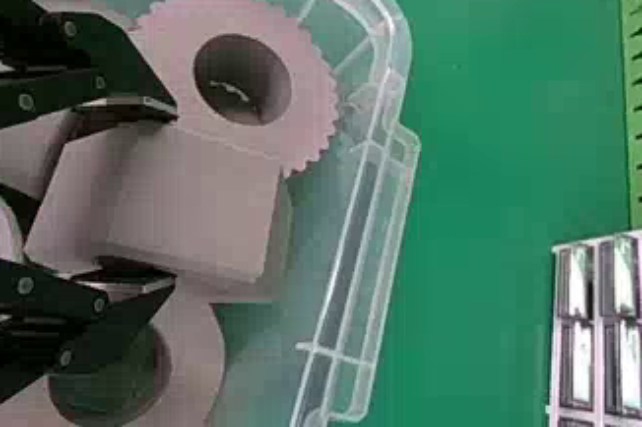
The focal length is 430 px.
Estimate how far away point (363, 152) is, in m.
0.193
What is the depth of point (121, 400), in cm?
21.8
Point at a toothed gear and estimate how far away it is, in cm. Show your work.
Position in the image: (219, 40)
Edges: (139, 25), (336, 115)
Span in the image = √((336 - 139)² + (115 - 25)²) = 217 px
True span ≈ 10.2 cm
Distance from the camera = focal length · true span / span in the image = 430 · 10.2 / 217 = 20.2 cm
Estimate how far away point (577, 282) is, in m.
0.405
